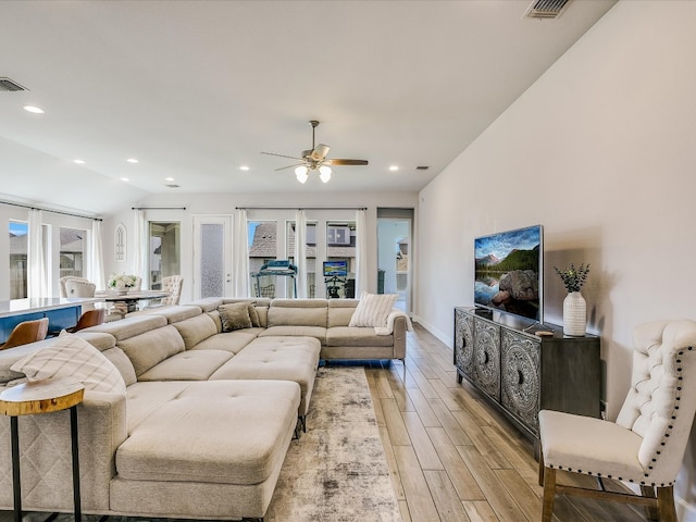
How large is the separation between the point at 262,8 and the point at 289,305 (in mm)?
3538

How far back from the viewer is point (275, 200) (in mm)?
7504

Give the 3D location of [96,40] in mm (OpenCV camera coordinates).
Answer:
(-1725, -1509, 2326)

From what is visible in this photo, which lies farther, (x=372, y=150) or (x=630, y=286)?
(x=372, y=150)

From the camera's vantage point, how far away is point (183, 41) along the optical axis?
7.68 feet

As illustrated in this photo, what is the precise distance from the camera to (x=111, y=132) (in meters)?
3.99

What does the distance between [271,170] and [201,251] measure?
3076 mm

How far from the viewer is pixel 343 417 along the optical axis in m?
2.84

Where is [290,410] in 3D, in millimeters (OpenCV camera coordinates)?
(-343, 899, 2041)

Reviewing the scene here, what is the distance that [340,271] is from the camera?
7.59 meters

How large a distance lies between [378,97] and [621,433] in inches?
116

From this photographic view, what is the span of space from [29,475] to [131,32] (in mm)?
2593

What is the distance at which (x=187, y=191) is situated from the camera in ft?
24.3

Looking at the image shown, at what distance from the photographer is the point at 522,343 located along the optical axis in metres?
2.36

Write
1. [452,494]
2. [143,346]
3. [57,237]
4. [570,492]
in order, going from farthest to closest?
1. [57,237]
2. [143,346]
3. [452,494]
4. [570,492]

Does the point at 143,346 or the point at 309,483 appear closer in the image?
the point at 309,483

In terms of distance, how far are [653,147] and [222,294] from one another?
24.3ft

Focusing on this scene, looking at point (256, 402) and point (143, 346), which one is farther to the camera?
point (143, 346)

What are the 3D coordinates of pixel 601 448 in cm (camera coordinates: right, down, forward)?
(116, 85, 155)

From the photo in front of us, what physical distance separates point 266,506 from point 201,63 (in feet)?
9.61

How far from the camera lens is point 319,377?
3.84 meters

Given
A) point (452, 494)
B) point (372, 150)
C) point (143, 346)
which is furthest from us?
point (372, 150)

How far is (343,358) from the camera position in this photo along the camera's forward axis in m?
4.18
